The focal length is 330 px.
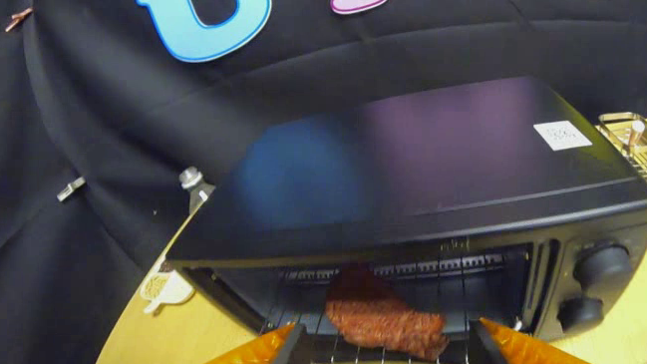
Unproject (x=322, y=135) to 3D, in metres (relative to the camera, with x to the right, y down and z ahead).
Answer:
(-0.002, -0.048, 0.292)

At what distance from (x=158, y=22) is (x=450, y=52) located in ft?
2.189

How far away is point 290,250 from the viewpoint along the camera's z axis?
0.557 ft

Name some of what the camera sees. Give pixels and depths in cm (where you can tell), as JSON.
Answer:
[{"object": "wire rack", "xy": [383, 352]}, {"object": "toaster oven", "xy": [424, 174], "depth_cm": 18.3}, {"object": "clear holder", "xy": [632, 138]}]

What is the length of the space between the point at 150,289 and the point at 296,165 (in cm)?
44.5

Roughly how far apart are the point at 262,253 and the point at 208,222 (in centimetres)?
7.6

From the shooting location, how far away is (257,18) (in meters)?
0.597

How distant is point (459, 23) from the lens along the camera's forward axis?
20.70 inches

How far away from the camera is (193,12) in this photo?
601 millimetres

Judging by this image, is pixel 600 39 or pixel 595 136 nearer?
pixel 595 136

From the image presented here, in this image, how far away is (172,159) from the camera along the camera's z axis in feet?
2.665

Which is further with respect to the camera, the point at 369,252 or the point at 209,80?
the point at 209,80

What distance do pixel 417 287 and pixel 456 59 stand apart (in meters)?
0.516

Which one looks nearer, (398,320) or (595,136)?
(595,136)

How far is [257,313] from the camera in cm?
28.2

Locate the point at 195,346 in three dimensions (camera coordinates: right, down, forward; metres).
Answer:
(-0.184, 0.246, 0.365)

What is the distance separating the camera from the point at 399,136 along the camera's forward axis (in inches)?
9.28

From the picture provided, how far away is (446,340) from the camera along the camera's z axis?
186 mm
